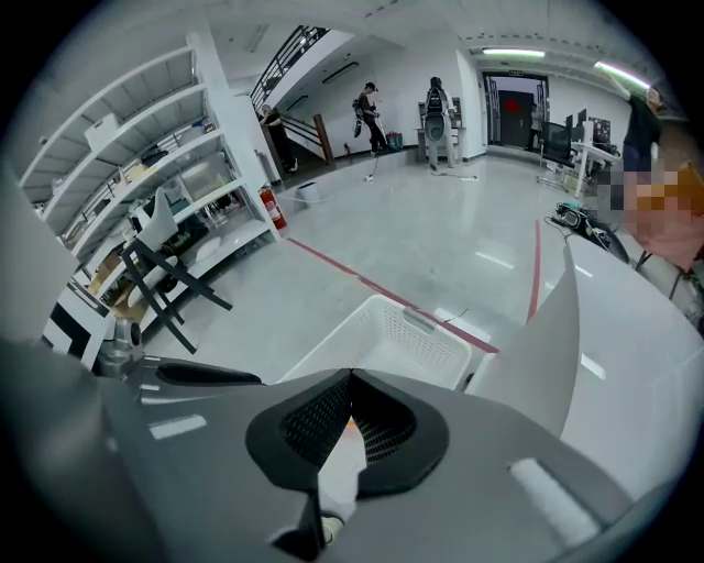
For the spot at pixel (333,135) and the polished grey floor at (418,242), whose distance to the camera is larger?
spot at pixel (333,135)
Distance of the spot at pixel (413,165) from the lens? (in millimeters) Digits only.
2611
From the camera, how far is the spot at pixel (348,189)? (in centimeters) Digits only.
209.9
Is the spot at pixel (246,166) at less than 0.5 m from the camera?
no
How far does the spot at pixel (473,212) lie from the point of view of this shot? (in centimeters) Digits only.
99.5
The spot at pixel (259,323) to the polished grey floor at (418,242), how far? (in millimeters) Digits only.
936
